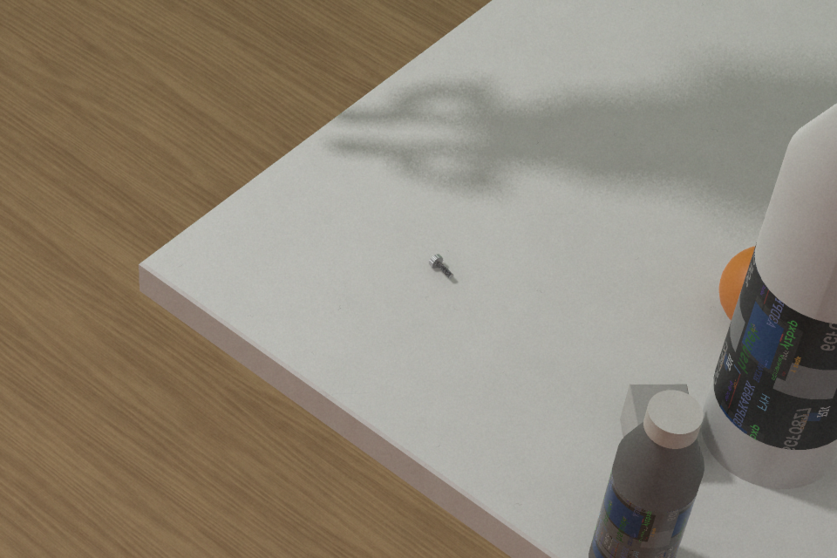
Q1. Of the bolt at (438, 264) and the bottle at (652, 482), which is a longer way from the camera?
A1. bolt

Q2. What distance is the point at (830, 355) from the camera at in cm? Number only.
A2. 106.2

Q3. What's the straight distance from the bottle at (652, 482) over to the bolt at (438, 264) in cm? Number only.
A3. 28.4

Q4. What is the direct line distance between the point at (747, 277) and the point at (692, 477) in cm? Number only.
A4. 13.2

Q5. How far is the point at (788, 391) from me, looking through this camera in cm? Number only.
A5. 109.1

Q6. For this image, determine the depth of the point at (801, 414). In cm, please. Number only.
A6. 110.3

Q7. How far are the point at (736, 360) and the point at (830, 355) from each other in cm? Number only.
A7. 6.7

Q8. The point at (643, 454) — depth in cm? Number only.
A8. 101.7

